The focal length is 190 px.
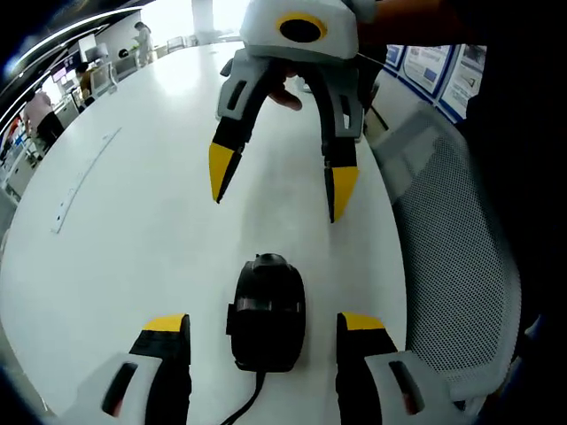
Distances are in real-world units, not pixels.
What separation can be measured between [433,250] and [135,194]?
44.5cm

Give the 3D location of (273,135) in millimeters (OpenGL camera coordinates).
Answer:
(0, 152, -297)

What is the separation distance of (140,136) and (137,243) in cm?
25.7

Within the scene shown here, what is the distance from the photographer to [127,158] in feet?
0.859

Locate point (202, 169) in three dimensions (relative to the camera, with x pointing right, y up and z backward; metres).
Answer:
(-0.103, 0.080, -0.252)

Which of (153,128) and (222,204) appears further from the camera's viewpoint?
(153,128)

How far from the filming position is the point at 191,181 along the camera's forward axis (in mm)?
241

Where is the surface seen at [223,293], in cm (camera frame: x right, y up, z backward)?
(-5.1, -7.1, -17.9)

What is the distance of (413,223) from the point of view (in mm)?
236

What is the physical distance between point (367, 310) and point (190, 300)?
19.5 cm

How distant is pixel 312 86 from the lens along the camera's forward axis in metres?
0.111

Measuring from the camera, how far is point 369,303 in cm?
18.1

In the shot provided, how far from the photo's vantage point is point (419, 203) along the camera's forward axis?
0.232 metres

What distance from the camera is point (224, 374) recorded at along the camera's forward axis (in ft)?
0.454

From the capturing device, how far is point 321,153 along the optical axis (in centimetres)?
28.4

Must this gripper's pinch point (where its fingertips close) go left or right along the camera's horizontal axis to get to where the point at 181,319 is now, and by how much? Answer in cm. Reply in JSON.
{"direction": "left", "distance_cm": 5.5}

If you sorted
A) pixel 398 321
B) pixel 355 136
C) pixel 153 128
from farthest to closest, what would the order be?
pixel 153 128 → pixel 398 321 → pixel 355 136

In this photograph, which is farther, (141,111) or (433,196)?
(141,111)

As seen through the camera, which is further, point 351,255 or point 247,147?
point 247,147

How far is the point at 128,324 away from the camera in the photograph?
14.6cm

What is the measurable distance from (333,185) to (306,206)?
9.7 cm

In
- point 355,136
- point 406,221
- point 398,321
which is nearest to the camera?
point 355,136

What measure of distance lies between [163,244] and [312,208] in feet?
0.622

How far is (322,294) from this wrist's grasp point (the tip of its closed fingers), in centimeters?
8.7

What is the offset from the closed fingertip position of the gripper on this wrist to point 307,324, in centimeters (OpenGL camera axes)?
(3.2, -4.3, -5.4)

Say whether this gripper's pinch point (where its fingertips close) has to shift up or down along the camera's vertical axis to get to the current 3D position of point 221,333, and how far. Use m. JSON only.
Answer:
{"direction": "down", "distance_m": 0.050}

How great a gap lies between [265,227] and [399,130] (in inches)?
11.93
